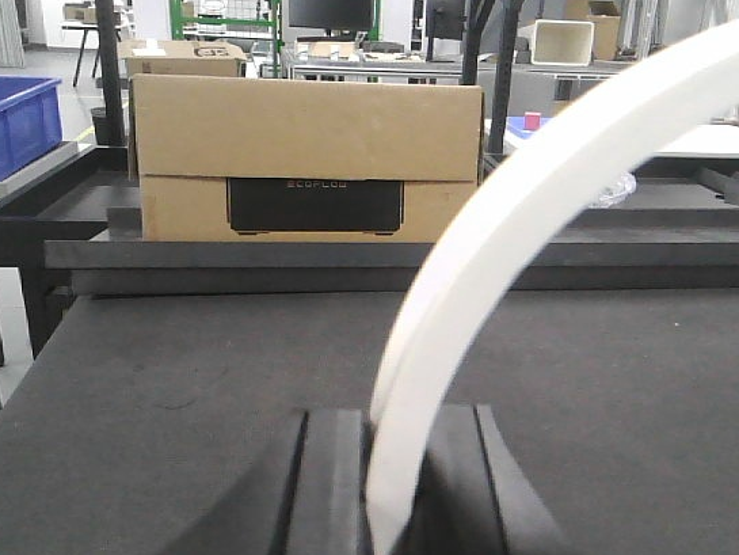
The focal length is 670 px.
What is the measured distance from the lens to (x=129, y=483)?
59.1 centimetres

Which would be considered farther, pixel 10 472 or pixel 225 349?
pixel 225 349

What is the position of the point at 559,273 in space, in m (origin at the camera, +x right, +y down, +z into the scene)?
(0.284, -0.006, 1.004)

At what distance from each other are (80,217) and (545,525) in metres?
1.37

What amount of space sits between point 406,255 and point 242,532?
888 millimetres

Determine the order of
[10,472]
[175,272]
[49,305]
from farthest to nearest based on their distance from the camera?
[49,305]
[175,272]
[10,472]

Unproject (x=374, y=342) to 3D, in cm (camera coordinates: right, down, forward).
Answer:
(0.6, 8.2, 84.3)

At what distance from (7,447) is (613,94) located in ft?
2.25

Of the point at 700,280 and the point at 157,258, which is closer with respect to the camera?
the point at 157,258

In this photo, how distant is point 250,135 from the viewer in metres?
0.89

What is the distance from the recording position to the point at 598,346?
85.4 cm

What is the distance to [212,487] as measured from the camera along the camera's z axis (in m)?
0.59

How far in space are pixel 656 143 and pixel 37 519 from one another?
1.956 feet

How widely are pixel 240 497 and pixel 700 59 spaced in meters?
0.08

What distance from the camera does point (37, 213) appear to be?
4.418ft

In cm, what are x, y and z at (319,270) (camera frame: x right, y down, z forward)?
(-7.2, -1.0, 96.1)

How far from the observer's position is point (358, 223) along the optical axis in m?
0.96

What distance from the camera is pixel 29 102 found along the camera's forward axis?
159.8 cm

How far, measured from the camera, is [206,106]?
0.87 metres

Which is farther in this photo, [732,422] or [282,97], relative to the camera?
[282,97]

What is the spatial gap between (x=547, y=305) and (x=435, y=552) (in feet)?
3.02

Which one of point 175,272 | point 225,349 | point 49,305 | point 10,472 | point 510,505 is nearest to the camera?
point 510,505

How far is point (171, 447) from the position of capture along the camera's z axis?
0.64 m
